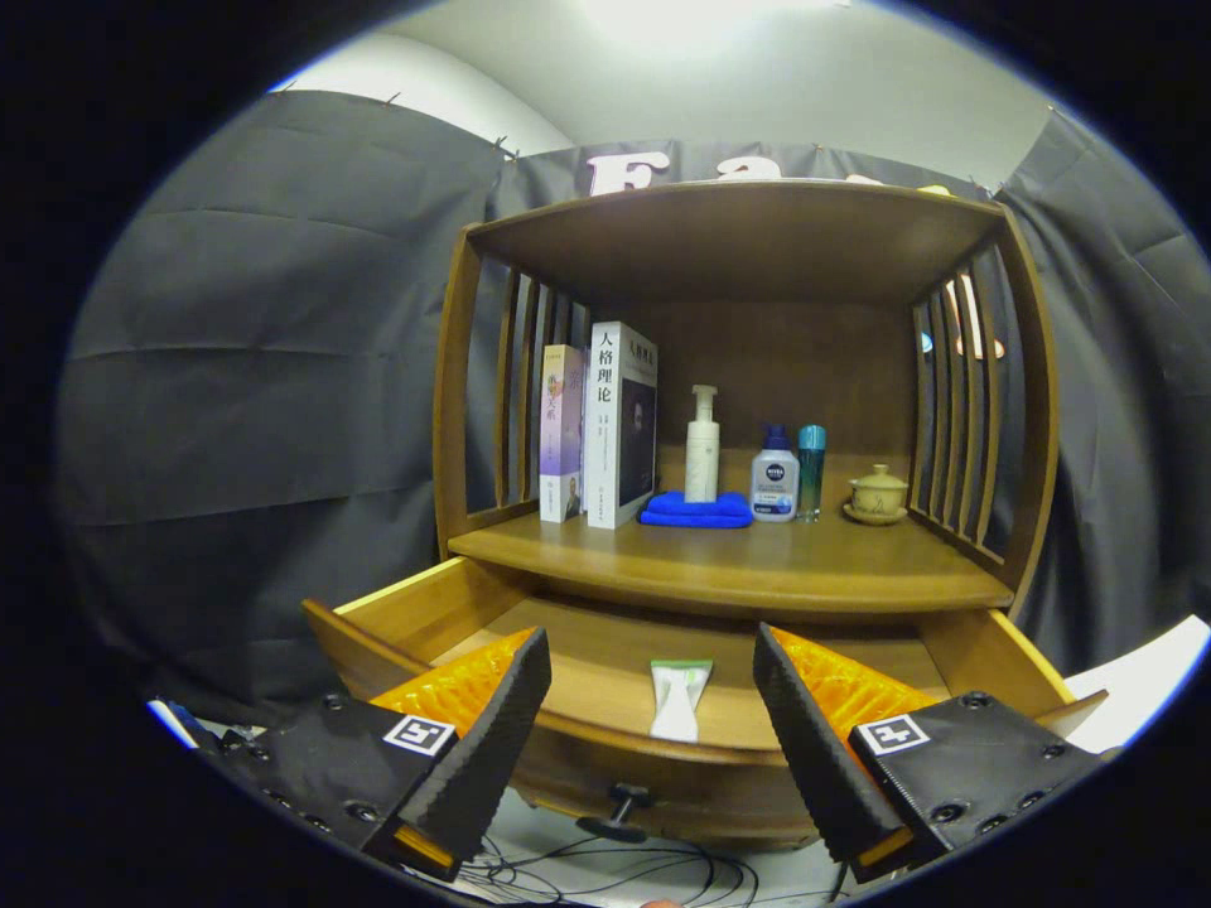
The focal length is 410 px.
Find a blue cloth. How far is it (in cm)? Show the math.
Position in the image: (670, 512)
Opposite edges: (644, 508), (750, 510)
Size in pixels = sqrt((750 - 644)**2 + (510 - 508)**2) = 106 px
Actual size ~ 12.7 cm
Depth = focal length * actual size / size in pixels = 410 * 12.7 / 106 = 49.1 cm
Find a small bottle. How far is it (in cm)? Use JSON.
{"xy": [810, 439], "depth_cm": 50.7}
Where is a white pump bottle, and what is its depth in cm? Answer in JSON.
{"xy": [698, 430], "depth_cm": 54.1}
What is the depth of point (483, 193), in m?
0.990
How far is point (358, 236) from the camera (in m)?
0.630
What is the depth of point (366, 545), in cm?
72.4
